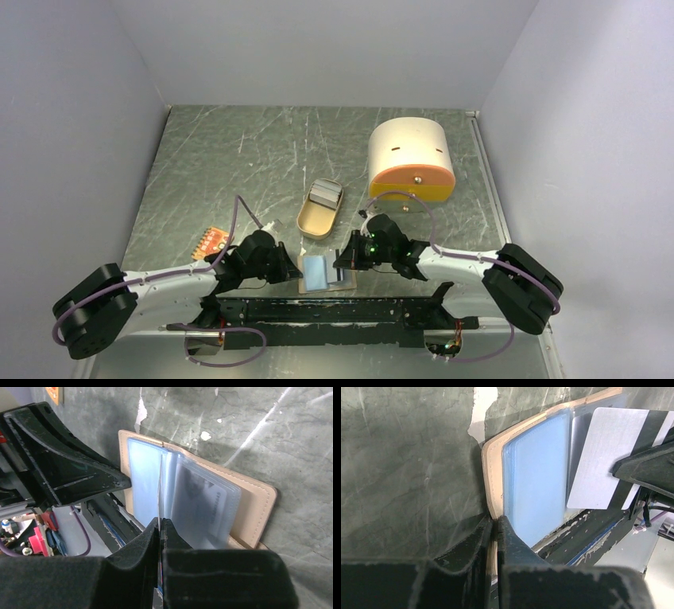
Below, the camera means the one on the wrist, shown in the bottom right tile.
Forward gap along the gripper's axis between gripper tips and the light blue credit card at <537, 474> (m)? 0.027 meters.
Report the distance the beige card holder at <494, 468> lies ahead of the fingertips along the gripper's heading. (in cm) 1.2 centimeters.
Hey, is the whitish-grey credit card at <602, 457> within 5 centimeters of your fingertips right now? No.
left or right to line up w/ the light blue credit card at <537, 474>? Right.
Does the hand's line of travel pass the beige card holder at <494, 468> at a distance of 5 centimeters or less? Yes.
